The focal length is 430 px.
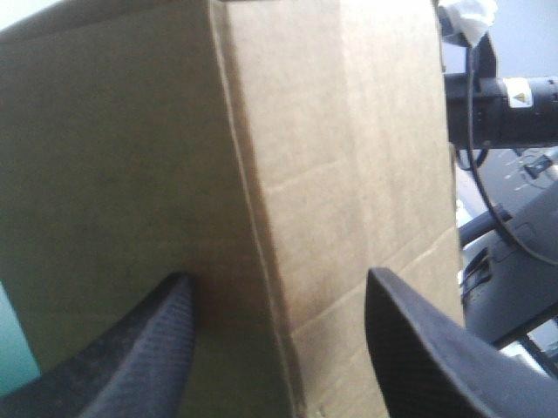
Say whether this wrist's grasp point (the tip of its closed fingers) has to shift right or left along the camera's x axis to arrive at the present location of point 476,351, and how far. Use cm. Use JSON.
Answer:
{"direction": "right", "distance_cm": 3.3}

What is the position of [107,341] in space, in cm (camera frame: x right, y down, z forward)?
(-3.2, 2.9, 8.2)

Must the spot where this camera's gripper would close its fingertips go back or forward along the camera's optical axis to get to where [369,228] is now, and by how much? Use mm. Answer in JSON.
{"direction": "forward", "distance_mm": 33}

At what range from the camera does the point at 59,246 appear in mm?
139

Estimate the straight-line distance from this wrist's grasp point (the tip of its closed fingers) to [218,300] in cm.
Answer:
1.7

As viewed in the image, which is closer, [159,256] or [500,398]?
[500,398]

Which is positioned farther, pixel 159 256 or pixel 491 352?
pixel 159 256

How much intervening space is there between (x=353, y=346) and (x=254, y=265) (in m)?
0.056

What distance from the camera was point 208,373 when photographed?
0.426 ft

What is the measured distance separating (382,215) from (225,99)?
8.6cm

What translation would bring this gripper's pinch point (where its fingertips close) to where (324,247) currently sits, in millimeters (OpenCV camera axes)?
(13, -13, 10)

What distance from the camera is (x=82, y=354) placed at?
0.078m

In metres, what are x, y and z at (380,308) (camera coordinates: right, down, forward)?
(0.025, 0.029, 0.104)

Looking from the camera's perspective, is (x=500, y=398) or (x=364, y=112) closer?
(x=500, y=398)

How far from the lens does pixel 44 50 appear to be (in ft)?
0.382

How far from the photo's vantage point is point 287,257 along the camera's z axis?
115mm

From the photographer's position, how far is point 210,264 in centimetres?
11.6

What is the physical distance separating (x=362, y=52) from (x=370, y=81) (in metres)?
0.011

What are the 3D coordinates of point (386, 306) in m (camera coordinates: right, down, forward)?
(0.025, 0.027, 0.099)

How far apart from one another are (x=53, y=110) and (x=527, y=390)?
4.96 inches

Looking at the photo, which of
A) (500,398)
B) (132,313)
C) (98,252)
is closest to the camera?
(500,398)

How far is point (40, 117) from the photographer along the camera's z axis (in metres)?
0.125

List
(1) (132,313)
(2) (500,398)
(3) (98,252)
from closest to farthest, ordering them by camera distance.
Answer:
1. (2) (500,398)
2. (1) (132,313)
3. (3) (98,252)

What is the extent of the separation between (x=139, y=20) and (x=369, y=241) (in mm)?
101

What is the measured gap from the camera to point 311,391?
125 millimetres

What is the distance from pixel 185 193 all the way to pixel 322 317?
2.17 inches

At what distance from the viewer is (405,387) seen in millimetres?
90
